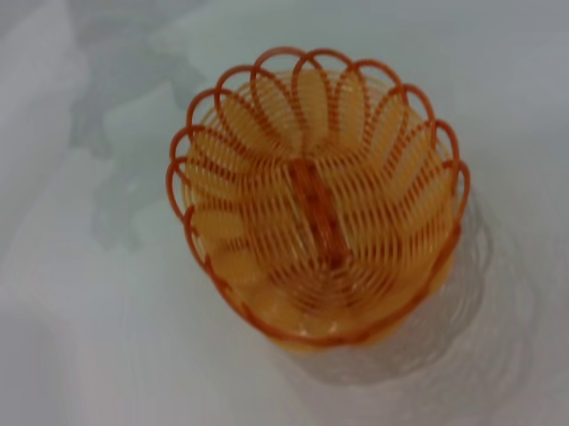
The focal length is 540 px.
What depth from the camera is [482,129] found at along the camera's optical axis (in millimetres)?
341

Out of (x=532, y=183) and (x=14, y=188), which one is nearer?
(x=532, y=183)

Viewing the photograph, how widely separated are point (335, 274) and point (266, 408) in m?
0.070

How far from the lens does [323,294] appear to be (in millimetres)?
259

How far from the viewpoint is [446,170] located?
26.0 centimetres

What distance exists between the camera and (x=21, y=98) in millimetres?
441

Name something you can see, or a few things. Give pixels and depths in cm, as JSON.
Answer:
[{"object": "basket", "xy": [316, 205], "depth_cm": 28.9}]

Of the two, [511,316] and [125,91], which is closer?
[511,316]

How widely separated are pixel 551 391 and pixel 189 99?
303 mm

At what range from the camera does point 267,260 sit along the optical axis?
27.3 centimetres

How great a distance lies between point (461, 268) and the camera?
281 mm

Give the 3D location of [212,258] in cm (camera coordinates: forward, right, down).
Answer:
(24.9, -3.6, 2.1)

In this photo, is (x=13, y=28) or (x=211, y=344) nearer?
(x=211, y=344)

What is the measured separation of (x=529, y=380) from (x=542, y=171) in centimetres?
12.8

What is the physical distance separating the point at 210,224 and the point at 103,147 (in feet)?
0.524

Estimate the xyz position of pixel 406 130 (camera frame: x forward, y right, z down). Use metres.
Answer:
(0.286, 0.061, -0.044)

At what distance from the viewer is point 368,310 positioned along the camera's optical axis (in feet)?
0.818

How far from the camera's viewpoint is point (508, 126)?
0.339 m
